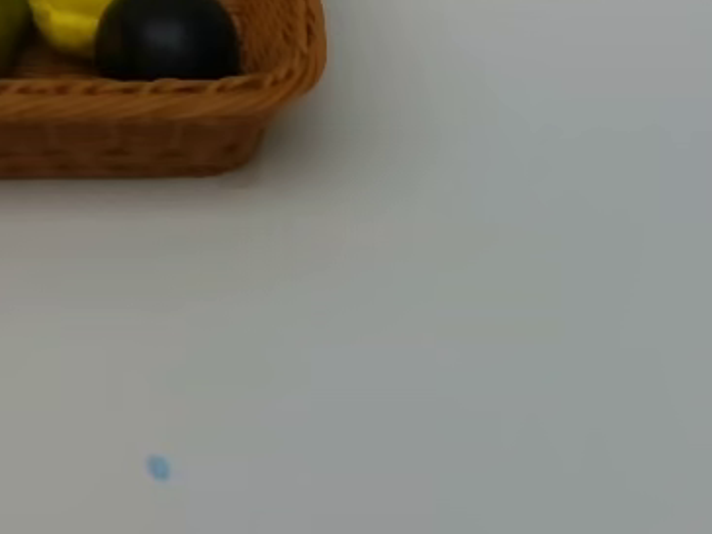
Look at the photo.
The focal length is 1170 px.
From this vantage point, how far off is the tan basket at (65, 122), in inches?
19.4 inches.
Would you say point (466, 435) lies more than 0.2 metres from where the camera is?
Yes.
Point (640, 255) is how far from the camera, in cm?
53.7 centimetres.
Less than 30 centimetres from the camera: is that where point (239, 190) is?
No.
